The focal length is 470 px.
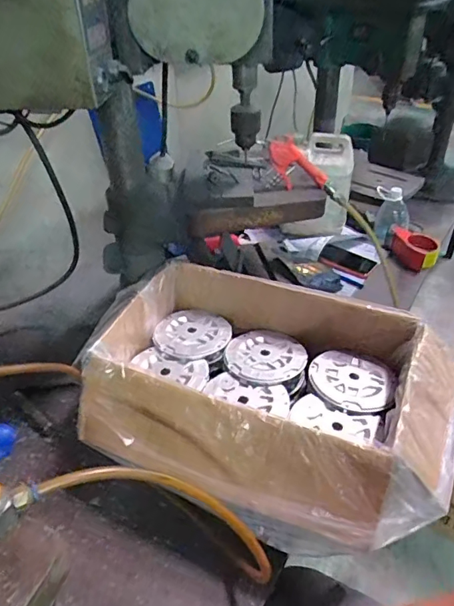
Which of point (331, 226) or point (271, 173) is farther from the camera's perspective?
point (331, 226)

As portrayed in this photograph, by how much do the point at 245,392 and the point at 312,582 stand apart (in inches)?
11.00

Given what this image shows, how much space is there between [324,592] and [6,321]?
824mm

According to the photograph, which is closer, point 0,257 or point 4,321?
point 4,321

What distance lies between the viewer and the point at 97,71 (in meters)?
0.581

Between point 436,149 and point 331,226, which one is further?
point 436,149

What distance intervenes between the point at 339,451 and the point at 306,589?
0.788ft

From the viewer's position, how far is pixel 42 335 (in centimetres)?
106.5

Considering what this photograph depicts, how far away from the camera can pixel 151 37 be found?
0.676m

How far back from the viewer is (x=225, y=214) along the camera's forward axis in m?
0.848

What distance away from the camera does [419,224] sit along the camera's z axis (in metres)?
1.702

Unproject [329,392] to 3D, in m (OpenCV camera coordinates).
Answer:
(0.156, 0.136, 0.717)

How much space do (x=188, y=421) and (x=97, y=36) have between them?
501mm

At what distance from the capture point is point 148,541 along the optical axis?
0.689 m

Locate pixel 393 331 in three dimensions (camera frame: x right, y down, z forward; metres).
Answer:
(0.263, 0.045, 0.746)

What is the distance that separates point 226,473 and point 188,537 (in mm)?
164

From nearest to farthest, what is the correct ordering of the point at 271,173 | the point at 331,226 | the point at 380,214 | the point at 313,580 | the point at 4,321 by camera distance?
the point at 313,580 < the point at 271,173 < the point at 4,321 < the point at 331,226 < the point at 380,214

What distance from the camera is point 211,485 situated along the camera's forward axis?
0.612m

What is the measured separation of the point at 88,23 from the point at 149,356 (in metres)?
0.492

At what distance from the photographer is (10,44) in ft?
1.870

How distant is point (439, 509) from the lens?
22.49 inches

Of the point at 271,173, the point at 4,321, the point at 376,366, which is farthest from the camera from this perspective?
the point at 4,321

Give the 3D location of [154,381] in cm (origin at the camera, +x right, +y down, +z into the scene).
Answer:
(-10.0, 10.9, 65.3)
